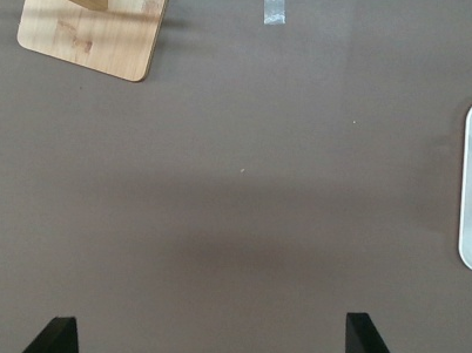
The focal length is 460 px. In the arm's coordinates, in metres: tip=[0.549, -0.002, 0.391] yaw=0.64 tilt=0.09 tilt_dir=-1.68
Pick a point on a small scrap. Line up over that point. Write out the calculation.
Small scrap: at (274, 9)
Where the gripper would land: (254, 156)
Gap right in the image ≈ 0.026 m
Gap up in the image ≈ 0.172 m
Image right, in the arm's axes = (cos(yaw), sin(yaw)) = (cos(0.64), sin(0.64)) = (0.802, 0.597)
Image up, in the arm's axes = (-sin(yaw), cos(yaw)) = (-0.597, 0.802)
Move = gap right × image right + gap up × image up = 0.026 × (0.802, 0.597) + 0.172 × (-0.597, 0.802) = (-0.082, 0.153) m
Target = tip + move = (0.549, -0.002) + (-0.082, 0.153) = (0.467, 0.151) m
Distance to move = √((-0.082)² + 0.153²) = 0.174 m
Already lined up (within 0.02 m)? 0.174 ≥ 0.02, so no
